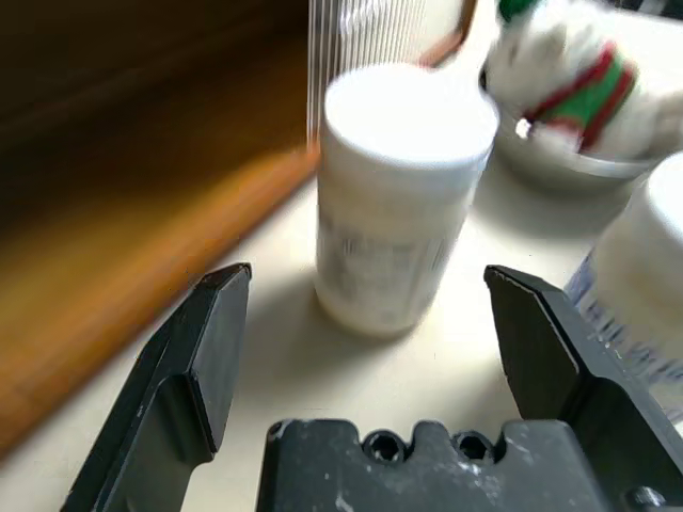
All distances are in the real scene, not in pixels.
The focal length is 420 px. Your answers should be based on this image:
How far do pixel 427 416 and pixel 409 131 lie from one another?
0.329 ft

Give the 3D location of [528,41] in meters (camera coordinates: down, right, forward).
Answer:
(-0.119, 0.104, 0.228)

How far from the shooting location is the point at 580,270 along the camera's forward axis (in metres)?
0.145

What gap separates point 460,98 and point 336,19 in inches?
3.66

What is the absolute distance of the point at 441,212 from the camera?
0.136 metres

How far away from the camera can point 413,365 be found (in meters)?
0.168

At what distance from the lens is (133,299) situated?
16.5 cm

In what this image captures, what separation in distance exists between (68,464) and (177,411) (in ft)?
0.310

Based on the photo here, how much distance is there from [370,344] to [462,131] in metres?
0.092

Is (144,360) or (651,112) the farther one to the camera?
(651,112)

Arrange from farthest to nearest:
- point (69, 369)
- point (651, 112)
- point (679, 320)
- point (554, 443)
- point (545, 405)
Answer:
point (651, 112) > point (69, 369) > point (679, 320) > point (545, 405) > point (554, 443)

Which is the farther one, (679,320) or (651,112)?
(651,112)

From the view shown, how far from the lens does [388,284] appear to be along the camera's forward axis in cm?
15.3

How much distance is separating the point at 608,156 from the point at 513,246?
3.42 inches

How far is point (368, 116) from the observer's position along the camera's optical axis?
0.127m

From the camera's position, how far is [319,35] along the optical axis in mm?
194

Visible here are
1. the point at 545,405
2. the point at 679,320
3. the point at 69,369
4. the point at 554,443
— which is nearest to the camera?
the point at 554,443

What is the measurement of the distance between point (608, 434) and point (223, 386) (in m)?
0.071

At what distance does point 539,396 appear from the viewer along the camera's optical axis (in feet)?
0.278

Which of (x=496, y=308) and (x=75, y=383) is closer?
(x=496, y=308)

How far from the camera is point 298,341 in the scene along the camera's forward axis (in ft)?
0.573

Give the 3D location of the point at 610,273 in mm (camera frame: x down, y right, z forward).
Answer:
(5, 81, 124)

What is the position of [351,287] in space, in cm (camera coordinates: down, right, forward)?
(1.2, 0.4, 16.3)
